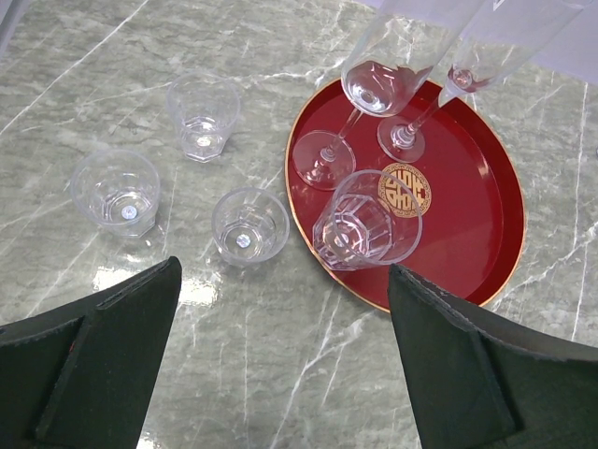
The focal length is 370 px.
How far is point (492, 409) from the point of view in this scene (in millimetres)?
68

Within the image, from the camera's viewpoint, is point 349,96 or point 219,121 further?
point 219,121

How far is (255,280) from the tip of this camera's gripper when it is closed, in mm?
215

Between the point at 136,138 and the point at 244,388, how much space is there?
0.264 meters

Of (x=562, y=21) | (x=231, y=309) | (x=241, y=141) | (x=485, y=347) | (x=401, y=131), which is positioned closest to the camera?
(x=485, y=347)

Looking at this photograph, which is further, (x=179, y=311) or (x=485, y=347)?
(x=179, y=311)

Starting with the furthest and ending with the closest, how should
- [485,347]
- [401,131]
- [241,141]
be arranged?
[401,131] → [241,141] → [485,347]

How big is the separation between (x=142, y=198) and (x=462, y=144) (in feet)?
1.297

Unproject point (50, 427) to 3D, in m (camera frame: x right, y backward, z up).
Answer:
(-0.050, -0.074, -0.041)

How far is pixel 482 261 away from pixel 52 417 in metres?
0.448

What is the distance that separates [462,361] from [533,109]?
0.595 meters

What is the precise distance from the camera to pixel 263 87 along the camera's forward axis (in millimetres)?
426

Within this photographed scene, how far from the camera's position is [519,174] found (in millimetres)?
495

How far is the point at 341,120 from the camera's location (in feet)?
1.435

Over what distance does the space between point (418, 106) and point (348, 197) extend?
20.8 cm

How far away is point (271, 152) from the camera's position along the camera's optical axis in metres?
0.404

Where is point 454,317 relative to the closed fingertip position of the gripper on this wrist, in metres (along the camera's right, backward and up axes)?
(0.044, 0.061, -0.004)

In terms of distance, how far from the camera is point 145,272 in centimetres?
12.7

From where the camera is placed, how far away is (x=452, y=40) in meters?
0.240

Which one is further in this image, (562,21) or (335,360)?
(335,360)

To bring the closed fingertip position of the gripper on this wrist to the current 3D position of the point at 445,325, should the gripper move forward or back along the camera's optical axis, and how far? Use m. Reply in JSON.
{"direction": "back", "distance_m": 0.059}

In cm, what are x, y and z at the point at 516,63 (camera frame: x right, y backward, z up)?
(18.3, -30.4, 13.7)

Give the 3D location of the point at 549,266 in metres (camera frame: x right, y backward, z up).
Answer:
(0.323, -0.463, -0.050)

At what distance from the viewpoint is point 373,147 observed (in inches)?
17.27

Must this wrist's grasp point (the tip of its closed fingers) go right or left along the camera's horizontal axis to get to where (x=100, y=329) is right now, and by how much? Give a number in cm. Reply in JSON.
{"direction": "left", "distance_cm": 4.3}

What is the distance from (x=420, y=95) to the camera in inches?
18.76

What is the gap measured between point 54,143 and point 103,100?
6.5 cm
